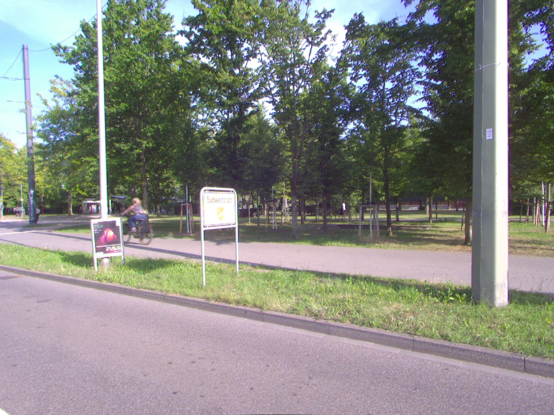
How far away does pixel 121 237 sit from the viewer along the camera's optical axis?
8288mm

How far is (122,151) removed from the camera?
60.8ft

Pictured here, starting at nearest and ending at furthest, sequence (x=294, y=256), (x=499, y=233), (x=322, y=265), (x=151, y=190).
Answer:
(x=499, y=233) → (x=322, y=265) → (x=294, y=256) → (x=151, y=190)

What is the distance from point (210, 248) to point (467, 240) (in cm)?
916

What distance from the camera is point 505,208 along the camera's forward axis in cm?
458

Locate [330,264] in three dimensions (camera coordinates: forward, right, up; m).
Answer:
(7.80, 1.23, -1.26)

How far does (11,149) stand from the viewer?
138 ft

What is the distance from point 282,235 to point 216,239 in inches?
118

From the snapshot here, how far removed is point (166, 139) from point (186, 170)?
3.14 m

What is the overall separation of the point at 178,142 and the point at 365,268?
1421 centimetres

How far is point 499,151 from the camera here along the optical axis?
4574 millimetres

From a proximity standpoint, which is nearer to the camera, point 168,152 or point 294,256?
point 294,256

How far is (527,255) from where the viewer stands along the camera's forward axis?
8.41 metres

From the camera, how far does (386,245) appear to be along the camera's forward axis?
1043 cm

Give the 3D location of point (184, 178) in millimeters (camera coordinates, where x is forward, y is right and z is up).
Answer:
(16324, -4468, 1330)

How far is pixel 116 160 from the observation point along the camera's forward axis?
17.0 meters

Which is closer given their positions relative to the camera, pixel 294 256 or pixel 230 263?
pixel 230 263

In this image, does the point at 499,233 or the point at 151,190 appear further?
the point at 151,190

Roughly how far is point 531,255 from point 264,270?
21.7 ft

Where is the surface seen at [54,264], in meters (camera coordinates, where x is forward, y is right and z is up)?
(8.90, -5.87, -1.45)

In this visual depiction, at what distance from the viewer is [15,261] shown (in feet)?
30.8

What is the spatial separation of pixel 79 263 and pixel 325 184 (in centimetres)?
1064

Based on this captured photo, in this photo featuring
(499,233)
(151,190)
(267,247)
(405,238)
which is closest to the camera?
(499,233)
